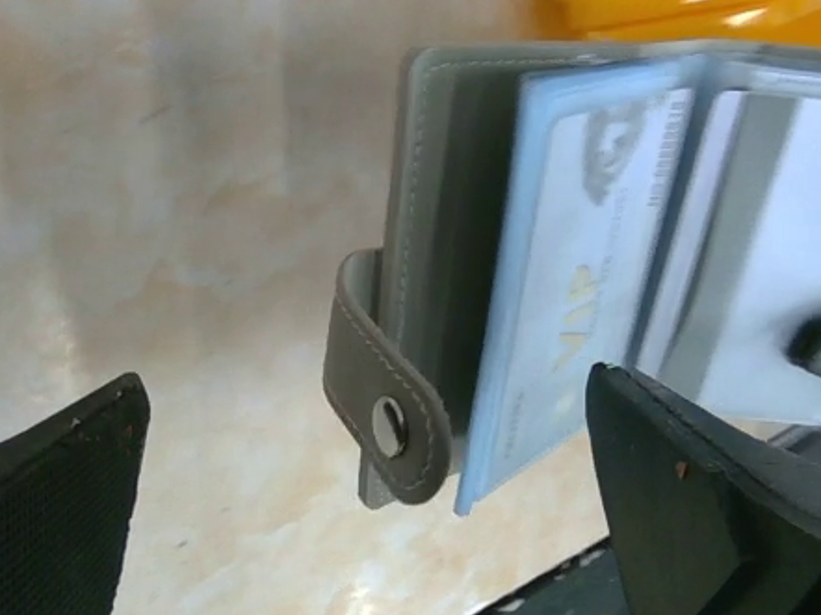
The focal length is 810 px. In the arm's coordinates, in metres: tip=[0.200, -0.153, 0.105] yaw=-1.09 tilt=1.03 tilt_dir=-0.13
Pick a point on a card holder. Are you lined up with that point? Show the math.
Card holder: at (413, 288)
Going straight down, the gripper lands at: (375, 387)
Error right in the picture ≈ 0.007 m
Error up in the picture ≈ 0.018 m
Picture right, in the arm's axes = (cos(yaw), sin(yaw)) = (cos(-1.09), sin(-1.09)) = (0.462, -0.887)
Picture up, in the arm's axes = (-sin(yaw), cos(yaw)) = (0.887, 0.462)
Move = error right × picture right + error up × picture up = 0.007 × (0.462, -0.887) + 0.018 × (0.887, 0.462) = (0.019, 0.002) m
Target = tip + move = (0.200, -0.153) + (0.019, 0.002) = (0.219, -0.151) m
Length of the move = √(0.019² + 0.002²) = 0.019 m
Lined up (within 0.02 m)? 0.019 < 0.02, so yes
